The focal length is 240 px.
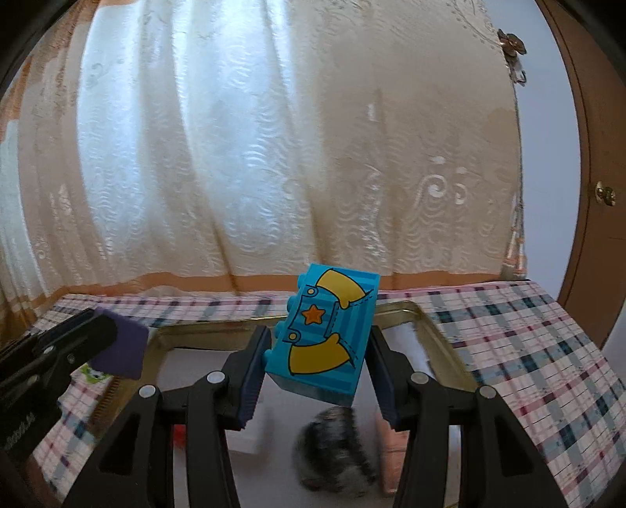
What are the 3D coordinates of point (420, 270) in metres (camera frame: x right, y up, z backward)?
(0.155, -0.002, -0.333)

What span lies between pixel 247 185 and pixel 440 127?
0.26 m

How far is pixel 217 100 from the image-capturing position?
0.23m

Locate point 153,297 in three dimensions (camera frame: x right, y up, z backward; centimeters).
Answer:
(-30.9, -5.5, -38.2)

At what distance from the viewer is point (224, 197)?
0.30 meters

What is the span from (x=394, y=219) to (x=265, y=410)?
0.27m

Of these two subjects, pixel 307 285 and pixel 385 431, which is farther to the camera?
pixel 385 431

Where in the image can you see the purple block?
[121,347]

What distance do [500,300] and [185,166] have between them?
1.644ft

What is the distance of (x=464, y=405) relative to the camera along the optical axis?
6.0 cm

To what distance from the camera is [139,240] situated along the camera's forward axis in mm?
367

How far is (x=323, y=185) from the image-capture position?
29.6cm

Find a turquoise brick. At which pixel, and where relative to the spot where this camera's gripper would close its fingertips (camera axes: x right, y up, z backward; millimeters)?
(324, 336), offset (3, 8, 30)

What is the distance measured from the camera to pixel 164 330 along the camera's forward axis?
22.5 cm

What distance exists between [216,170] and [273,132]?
0.10 metres

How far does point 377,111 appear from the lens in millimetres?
233

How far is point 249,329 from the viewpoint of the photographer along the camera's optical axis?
0.24 metres

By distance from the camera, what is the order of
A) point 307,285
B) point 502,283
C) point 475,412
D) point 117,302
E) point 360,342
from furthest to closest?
point 117,302 > point 502,283 > point 307,285 > point 360,342 > point 475,412
